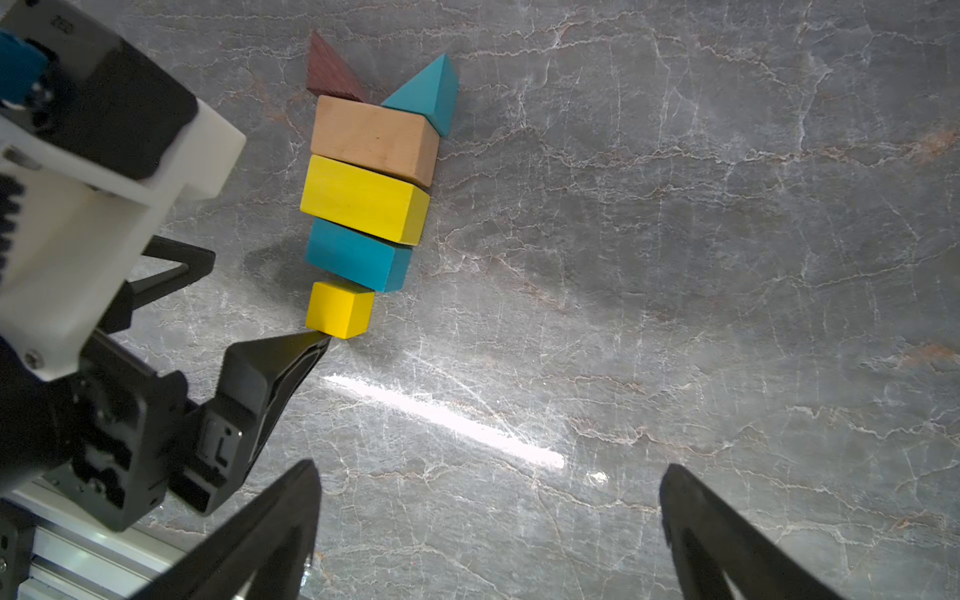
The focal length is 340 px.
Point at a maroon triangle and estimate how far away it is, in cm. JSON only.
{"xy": [333, 71], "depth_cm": 18.0}
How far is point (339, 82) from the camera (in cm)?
17.9
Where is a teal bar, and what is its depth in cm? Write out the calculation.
Pixel: (358, 254)
Edges: (350, 280), (364, 234)
Size in the image = sqrt((364 - 350)**2 + (280 - 234)**2) = 48 px
Real size ~ 2.5 cm
Distance from the camera = focal length * real size / size in the image = 340 * 2.5 / 48 = 17.7 cm
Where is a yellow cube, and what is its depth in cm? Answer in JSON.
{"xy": [339, 310], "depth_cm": 18.8}
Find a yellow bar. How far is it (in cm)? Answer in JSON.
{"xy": [364, 200], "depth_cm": 18.0}
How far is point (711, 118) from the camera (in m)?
0.183
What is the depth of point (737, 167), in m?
0.182
